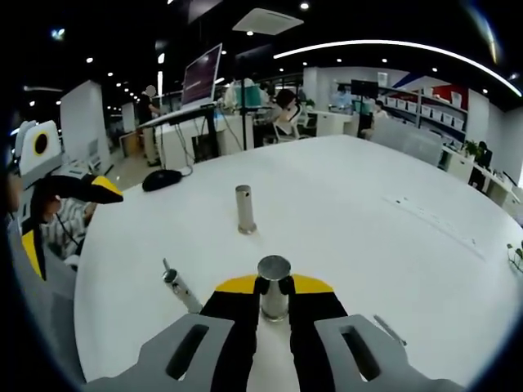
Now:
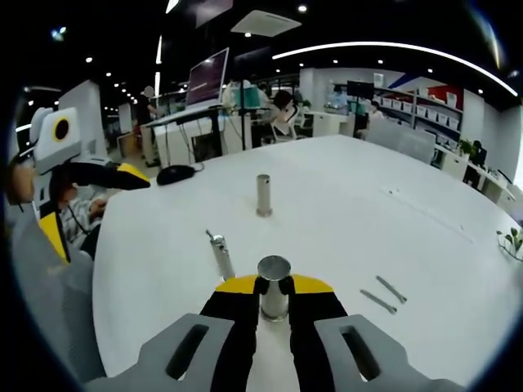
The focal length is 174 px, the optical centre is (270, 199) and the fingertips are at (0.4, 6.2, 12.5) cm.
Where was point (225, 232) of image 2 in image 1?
[206, 246]
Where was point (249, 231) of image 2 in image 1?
[231, 248]
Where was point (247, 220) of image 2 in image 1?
[229, 236]
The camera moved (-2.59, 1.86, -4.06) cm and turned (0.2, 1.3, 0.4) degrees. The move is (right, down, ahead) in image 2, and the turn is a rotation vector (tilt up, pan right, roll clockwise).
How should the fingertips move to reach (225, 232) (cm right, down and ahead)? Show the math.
Match in image 1: (206, 246)
Lens distortion: too large to triangulate
Estimated depth ≈ 24.3 cm
Right of the camera ≈ -6.5 cm
Down from the camera ≈ 4.7 cm
From the fingertips = (right, down, depth) − fingertips = (-6.5, 4.7, 24.3) − (0.4, 6.2, 12.5) = (-6.9, -1.5, 11.8) cm
Is that point where the fingertips would close? no
